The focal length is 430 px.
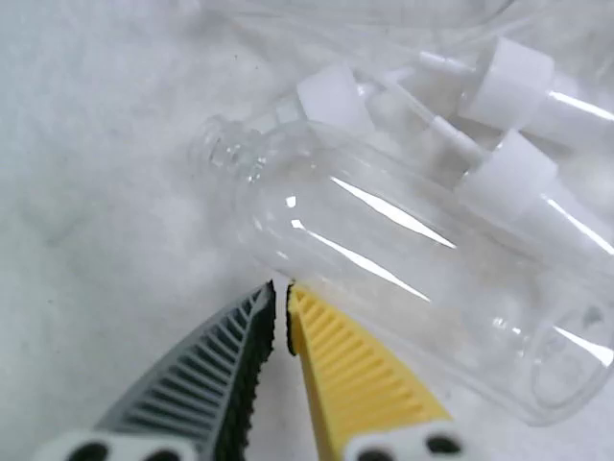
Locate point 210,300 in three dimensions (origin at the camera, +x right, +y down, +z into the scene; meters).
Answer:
(-0.033, 0.023, 0.147)

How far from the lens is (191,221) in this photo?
152 mm

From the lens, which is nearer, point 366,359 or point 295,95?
point 366,359

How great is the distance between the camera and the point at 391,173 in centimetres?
13.9

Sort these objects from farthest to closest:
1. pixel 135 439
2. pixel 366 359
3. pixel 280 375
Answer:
pixel 280 375
pixel 366 359
pixel 135 439

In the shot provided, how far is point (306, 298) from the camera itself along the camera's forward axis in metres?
0.122

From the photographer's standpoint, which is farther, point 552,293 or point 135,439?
point 552,293

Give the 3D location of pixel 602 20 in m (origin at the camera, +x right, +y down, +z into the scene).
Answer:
(0.091, -0.066, 0.133)

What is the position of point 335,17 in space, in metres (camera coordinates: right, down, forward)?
(0.009, -0.073, 0.148)

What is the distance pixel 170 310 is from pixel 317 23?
0.111 m

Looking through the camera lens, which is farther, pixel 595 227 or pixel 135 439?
pixel 595 227

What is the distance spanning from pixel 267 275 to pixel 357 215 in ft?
0.117

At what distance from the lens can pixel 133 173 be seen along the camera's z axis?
159 millimetres

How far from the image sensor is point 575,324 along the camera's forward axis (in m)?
0.123

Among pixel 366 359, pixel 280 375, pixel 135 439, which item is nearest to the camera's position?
pixel 135 439

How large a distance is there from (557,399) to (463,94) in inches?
3.71

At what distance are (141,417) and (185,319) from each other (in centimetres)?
7.1

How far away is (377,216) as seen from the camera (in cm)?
13.7

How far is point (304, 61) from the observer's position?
148mm

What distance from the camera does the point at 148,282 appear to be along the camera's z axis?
153mm

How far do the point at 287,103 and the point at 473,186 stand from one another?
2.61 inches

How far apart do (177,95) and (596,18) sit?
140mm

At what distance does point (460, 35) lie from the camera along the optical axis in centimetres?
14.1
